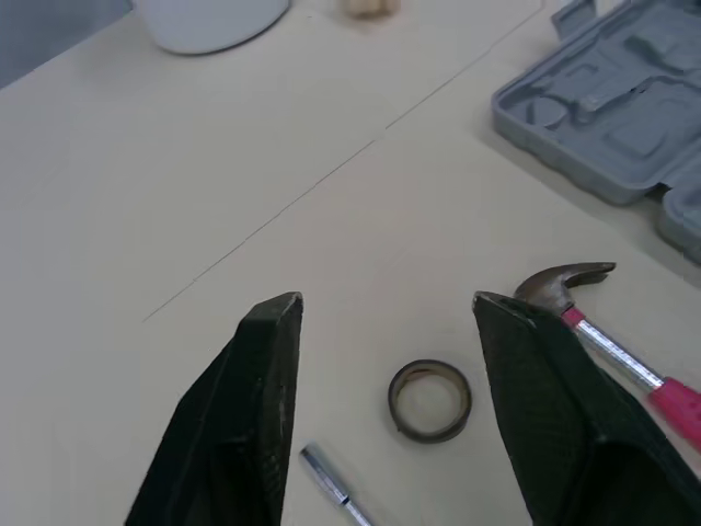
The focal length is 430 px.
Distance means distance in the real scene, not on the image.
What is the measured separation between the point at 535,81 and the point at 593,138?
2.50 inches

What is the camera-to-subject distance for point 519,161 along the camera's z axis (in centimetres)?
29.2

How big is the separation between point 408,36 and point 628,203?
24.8 cm

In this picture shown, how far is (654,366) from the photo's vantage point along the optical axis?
212 mm

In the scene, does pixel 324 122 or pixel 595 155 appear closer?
pixel 595 155

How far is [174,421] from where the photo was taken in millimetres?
64

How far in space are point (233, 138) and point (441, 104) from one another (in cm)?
17.5

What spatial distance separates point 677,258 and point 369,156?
0.20 metres

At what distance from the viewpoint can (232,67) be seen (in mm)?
422

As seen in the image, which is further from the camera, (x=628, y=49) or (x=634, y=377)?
(x=628, y=49)

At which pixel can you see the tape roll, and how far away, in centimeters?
[429,401], 22.5 centimeters

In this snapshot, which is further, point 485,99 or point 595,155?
point 485,99

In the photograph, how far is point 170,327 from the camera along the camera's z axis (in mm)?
283

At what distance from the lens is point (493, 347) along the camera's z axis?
9.1cm

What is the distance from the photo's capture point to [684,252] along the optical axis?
23.7 cm

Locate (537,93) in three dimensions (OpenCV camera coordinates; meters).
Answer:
(0.136, -0.124, 0.311)

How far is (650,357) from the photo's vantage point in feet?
0.70

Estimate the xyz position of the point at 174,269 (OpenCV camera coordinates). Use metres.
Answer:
(-0.125, 0.004, 0.307)
